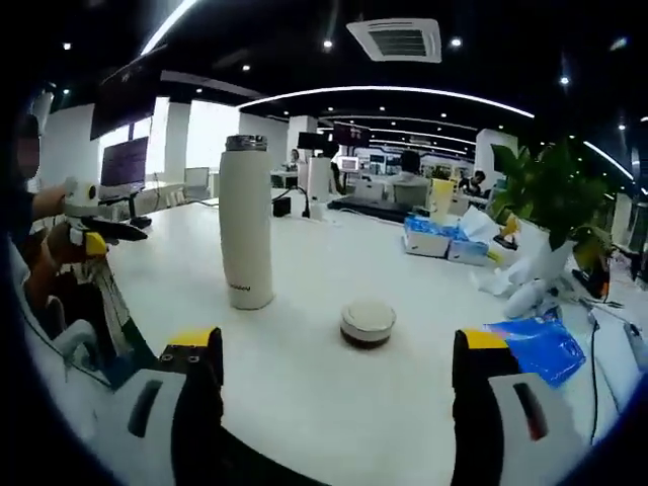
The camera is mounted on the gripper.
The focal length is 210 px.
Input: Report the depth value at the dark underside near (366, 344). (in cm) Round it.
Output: ~22 centimetres.
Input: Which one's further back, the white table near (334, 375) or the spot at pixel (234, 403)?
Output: The white table near (334, 375).
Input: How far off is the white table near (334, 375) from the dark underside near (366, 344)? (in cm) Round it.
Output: ~6 centimetres.
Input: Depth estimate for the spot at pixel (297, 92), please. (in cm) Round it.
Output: ~385 centimetres.
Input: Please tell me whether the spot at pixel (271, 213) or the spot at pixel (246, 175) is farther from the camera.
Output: The spot at pixel (271, 213).
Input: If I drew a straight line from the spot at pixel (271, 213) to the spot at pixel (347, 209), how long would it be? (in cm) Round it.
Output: ~30 centimetres.
